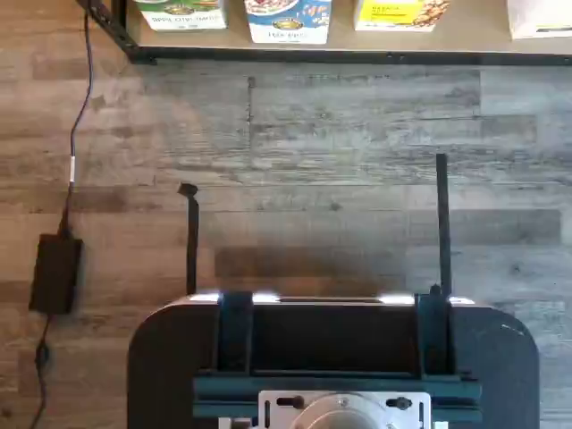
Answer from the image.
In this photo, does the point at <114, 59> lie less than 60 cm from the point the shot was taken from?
No
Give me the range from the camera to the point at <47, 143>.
Depth: 100.2 cm.
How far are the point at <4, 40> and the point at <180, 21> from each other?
I'd say 38.1 cm.
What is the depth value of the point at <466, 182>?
It's about 98.1 cm away.
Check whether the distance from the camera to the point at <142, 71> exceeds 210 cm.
No
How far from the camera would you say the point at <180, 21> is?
Its depth is about 87.1 cm.
